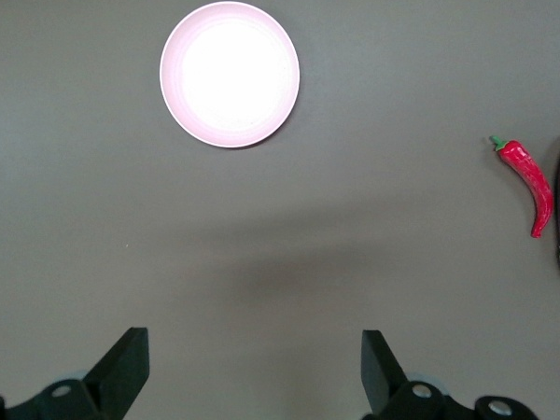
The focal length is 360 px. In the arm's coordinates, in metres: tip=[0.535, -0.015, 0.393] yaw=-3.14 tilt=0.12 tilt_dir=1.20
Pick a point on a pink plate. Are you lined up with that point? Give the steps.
Pink plate: pixel (231, 74)
Where the gripper would land: (284, 188)
Error right in the picture ≈ -0.075 m
Error up in the picture ≈ 0.168 m
Picture right, in the arm's axes = (cos(yaw), sin(yaw)) = (cos(-3.14), sin(-3.14)) = (-1.000, -0.002)
Picture up, in the arm's axes = (-sin(yaw), cos(yaw)) = (0.002, -1.000)
Move = error right · picture right + error up · picture up = -0.075 · (-1.000, -0.002) + 0.168 · (0.002, -1.000) = (0.075, -0.168) m
Goal = tip + move = (0.535, -0.015) + (0.075, -0.168) = (0.610, -0.183) m
Length of the move = √(0.075² + (-0.168)²) = 0.184 m
Lined up (within 0.02 m)? 0.184 ≥ 0.02, so no
